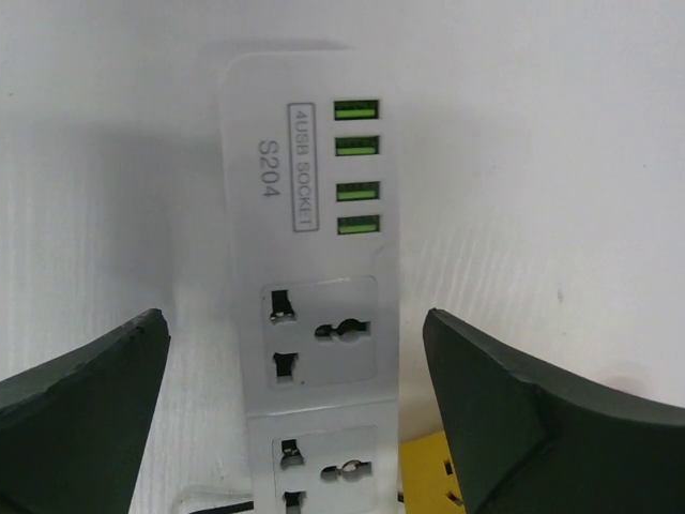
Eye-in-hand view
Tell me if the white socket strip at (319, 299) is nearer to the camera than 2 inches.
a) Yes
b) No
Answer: b)
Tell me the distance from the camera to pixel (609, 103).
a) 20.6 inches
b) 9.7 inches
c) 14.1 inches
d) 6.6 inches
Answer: d)
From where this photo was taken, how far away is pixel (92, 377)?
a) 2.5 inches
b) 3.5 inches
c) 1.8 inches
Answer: b)
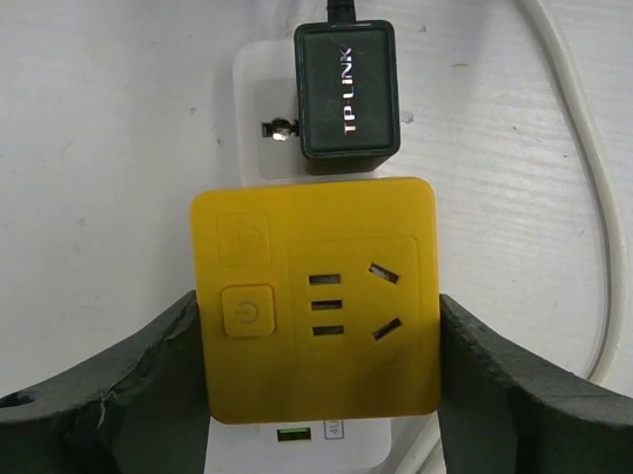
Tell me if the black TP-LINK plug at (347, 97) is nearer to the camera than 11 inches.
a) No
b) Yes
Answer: b)
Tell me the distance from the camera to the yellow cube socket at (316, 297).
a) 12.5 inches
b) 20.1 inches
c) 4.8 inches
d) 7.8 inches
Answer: c)
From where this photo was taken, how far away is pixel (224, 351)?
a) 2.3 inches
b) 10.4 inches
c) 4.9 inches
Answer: c)
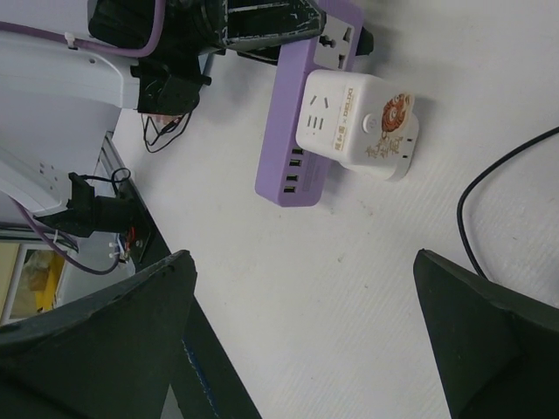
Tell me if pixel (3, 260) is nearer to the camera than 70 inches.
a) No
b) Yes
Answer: a)
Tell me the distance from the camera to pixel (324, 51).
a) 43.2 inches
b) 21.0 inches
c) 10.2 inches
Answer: c)
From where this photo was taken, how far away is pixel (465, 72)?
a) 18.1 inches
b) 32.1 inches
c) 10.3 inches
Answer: c)
